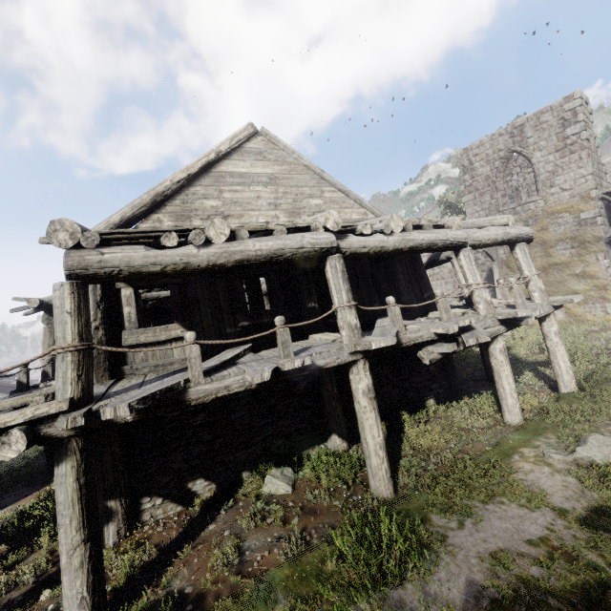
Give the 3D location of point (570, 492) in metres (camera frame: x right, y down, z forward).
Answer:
(4.13, 2.91, 4.76)

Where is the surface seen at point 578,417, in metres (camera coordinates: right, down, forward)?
(5.98, 2.46, 6.70)

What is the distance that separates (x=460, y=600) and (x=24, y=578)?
6.66 m

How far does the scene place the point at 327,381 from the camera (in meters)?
7.63

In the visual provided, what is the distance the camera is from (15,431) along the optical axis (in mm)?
3551

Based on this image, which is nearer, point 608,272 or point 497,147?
point 608,272

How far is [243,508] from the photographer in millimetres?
6035

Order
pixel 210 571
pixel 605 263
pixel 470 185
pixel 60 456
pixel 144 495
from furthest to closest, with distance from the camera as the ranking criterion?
pixel 470 185
pixel 605 263
pixel 144 495
pixel 210 571
pixel 60 456

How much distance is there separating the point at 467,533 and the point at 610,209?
807 inches

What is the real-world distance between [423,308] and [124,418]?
8641 mm

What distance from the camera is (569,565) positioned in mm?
3623

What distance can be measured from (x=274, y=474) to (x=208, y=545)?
178 cm

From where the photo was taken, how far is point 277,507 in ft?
19.0

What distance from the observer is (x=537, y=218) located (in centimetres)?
1652

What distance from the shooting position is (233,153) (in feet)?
27.0

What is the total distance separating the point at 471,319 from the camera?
6926mm

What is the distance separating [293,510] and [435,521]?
99.6 inches

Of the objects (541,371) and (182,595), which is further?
(541,371)

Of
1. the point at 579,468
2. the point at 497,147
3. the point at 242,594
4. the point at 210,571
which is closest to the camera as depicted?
the point at 242,594

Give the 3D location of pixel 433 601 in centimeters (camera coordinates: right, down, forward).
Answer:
(144, 332, 342)

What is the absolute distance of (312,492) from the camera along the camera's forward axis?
6012 millimetres

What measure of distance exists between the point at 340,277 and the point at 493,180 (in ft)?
56.6

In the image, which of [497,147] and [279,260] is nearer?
[279,260]
